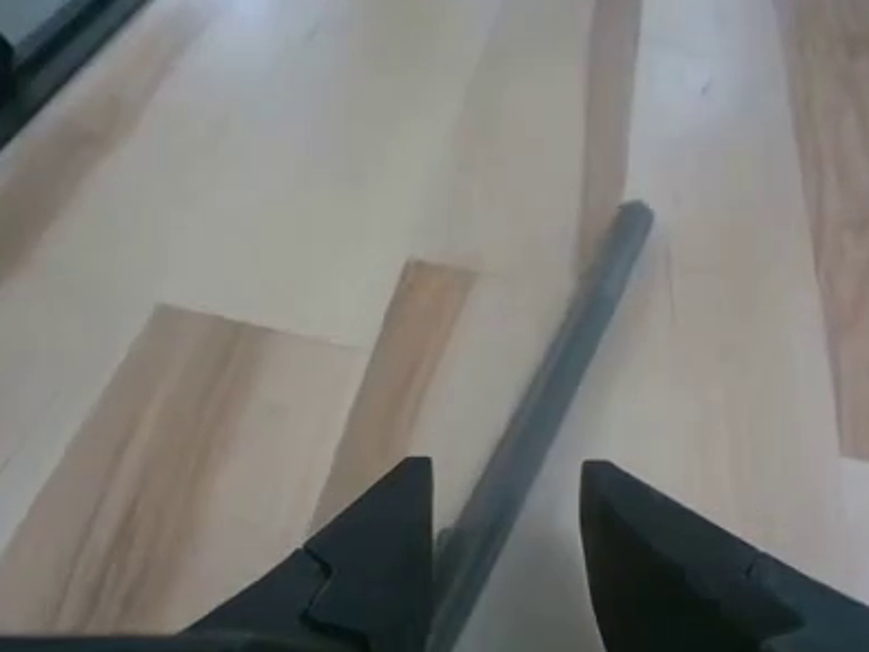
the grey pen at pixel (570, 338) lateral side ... right
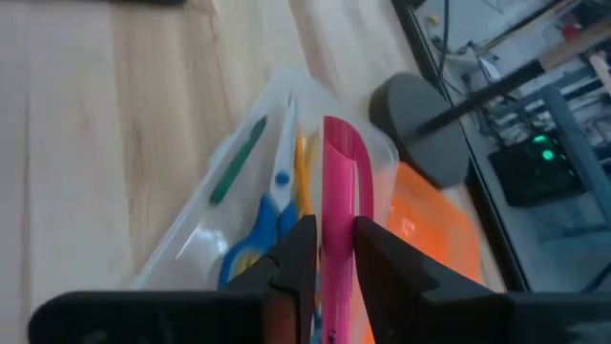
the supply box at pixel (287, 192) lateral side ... left
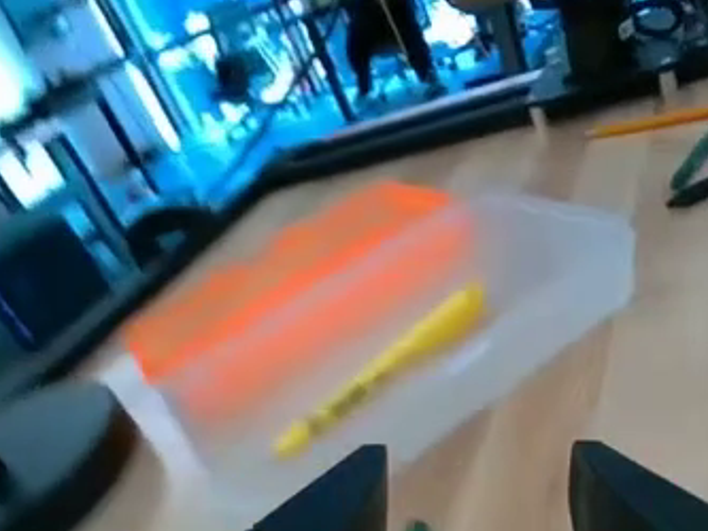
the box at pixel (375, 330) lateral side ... left
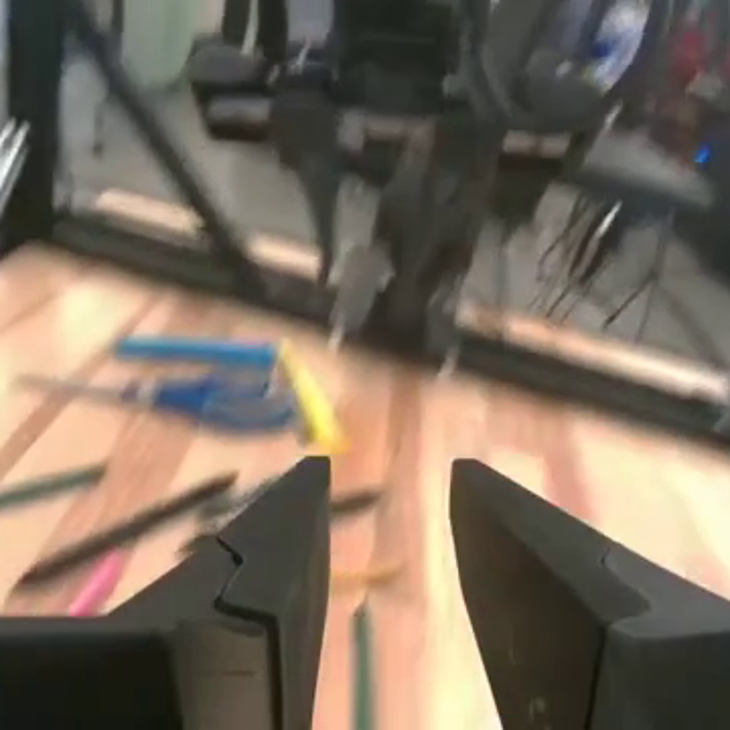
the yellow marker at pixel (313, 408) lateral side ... left
